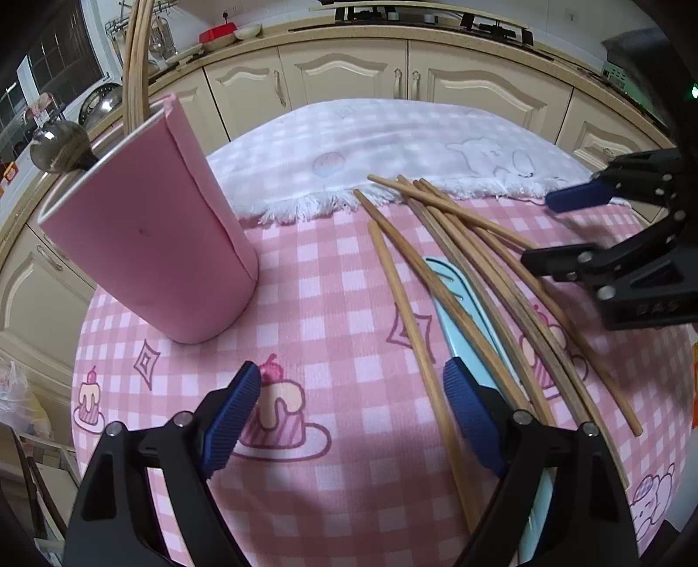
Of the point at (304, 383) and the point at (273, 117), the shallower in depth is the point at (304, 383).
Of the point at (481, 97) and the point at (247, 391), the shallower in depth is the point at (247, 391).
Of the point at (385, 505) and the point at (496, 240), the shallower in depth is the point at (385, 505).
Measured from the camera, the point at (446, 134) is 21.4 cm away.
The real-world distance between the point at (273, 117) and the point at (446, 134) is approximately 85.3 cm.
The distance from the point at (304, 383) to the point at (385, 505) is 6.9 cm.
